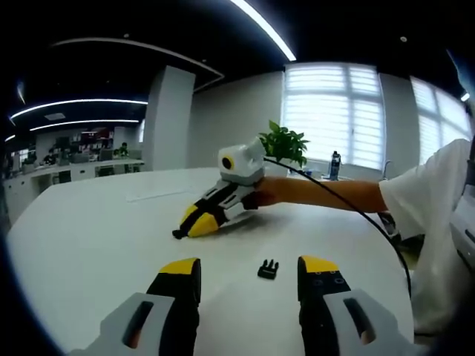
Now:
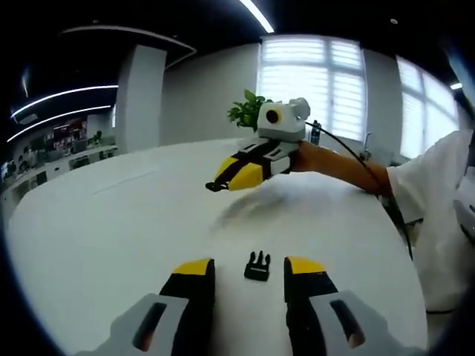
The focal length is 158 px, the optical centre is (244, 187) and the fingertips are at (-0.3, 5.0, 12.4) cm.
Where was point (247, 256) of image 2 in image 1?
[261, 262]
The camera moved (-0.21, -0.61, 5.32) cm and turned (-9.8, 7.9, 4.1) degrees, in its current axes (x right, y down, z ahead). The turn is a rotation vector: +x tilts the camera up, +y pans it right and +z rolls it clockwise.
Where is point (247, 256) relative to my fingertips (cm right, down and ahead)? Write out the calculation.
Same point in image 1: (261, 262)
Lens distortion: too large to triangulate
Depth ≈ 14.4 cm
Right of the camera ≈ 0.3 cm
Down from the camera ≈ 6.7 cm
From the fingertips = (right, down, depth) - fingertips = (0.3, 6.7, 14.4) - (-0.3, 5.0, 12.4) = (0.6, 1.7, 2.0) cm
If I closed now, would that point be between the fingertips? no
